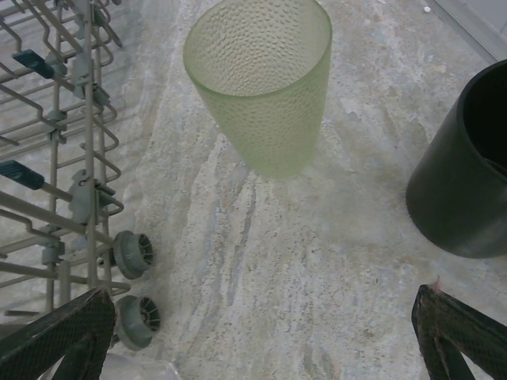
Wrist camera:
Turn the image a quarter turn anticlockwise: which of the green tumbler or the rack wheel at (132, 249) is then nearer the right-hand edge?
Answer:
the rack wheel
Suppose the rack wheel moved straight down the image without any sideways drift. Would it end up in the right half of the frame?
Answer:
no
If someone meant to list the rack wheel and the green tumbler from left to right but mistakenly went right to left, which would they name first, the green tumbler or the rack wheel?
Answer:
the green tumbler
